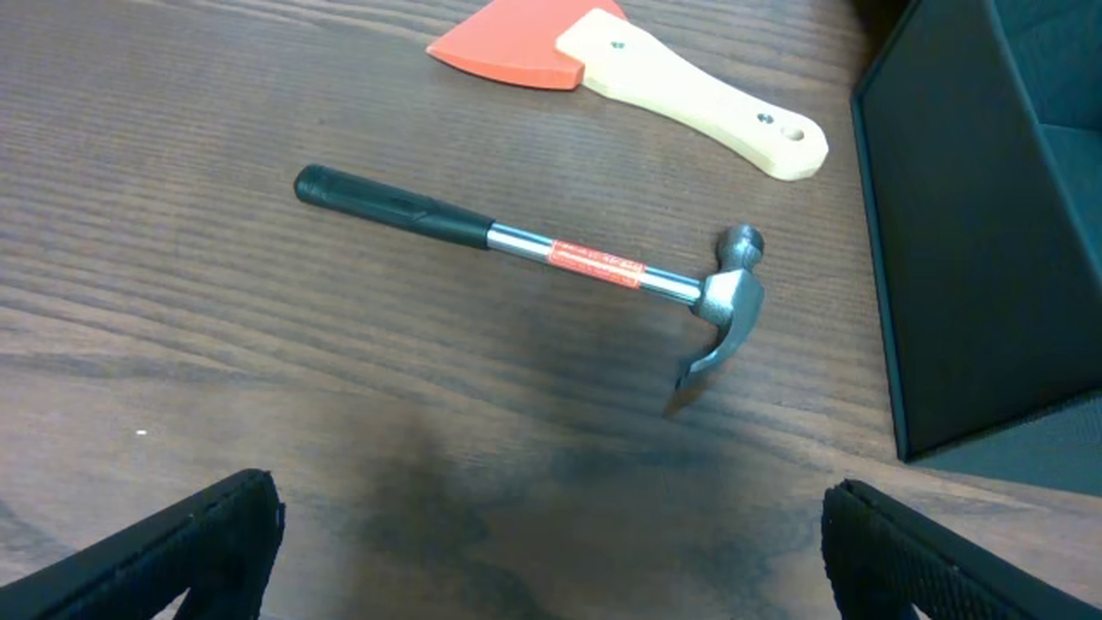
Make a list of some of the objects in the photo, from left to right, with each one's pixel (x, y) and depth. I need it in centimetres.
1. claw hammer: [730, 298]; 19.5 cm
2. dark green plastic bin: [978, 123]; 17.3 cm

